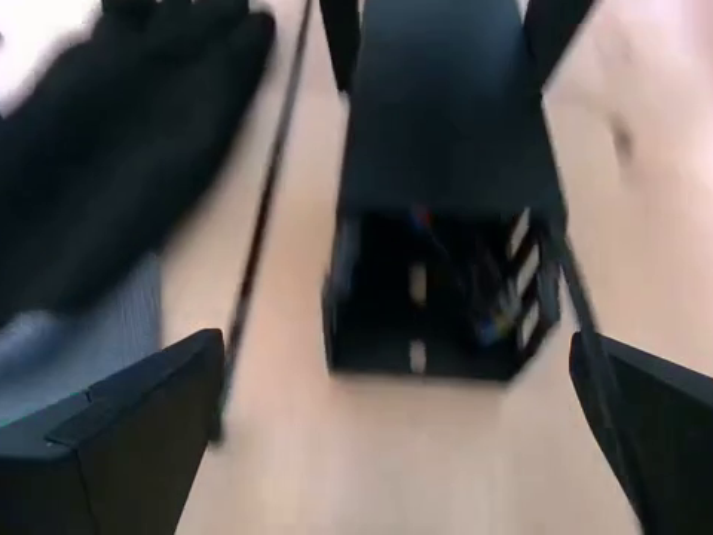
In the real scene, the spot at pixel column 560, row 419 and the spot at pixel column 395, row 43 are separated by 11 cm, point to point.
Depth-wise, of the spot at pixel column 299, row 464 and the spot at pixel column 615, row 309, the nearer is the spot at pixel column 299, row 464.
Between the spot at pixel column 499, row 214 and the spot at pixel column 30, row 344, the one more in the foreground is the spot at pixel column 499, row 214.
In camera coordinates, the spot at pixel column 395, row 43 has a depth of 13 cm.
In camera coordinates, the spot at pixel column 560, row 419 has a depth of 12 cm.
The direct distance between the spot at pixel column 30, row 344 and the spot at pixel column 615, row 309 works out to 16 cm.
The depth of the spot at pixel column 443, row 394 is 12 cm.
